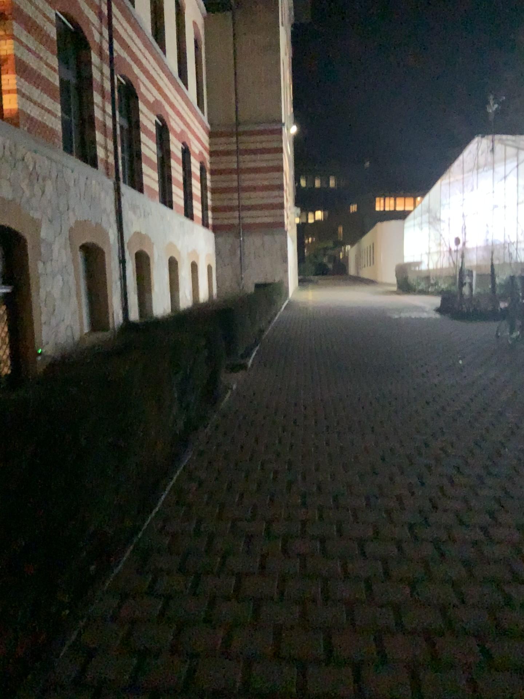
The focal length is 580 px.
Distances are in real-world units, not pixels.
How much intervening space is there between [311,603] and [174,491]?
144 centimetres

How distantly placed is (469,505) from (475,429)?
5.18 feet

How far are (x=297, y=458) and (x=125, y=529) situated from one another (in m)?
1.49

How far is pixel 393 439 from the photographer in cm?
471

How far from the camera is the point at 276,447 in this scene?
14.9 ft

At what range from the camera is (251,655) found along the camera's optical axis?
215 centimetres

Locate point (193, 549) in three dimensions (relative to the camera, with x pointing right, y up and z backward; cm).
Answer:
(-34, -106, -298)

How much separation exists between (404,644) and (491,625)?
0.39 meters

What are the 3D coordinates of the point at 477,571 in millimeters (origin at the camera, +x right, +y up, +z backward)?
(1017, -1073, -2730)

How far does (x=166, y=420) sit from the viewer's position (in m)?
4.50

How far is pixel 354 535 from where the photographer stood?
310 centimetres

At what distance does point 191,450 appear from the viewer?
14.8 ft

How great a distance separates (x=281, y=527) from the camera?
3.20 m

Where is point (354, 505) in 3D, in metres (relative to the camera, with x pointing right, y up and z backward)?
(0.56, -0.97, -3.47)

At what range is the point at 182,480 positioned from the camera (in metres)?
3.89

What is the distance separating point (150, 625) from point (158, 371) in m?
2.16

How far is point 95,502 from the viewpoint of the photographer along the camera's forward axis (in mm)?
3070
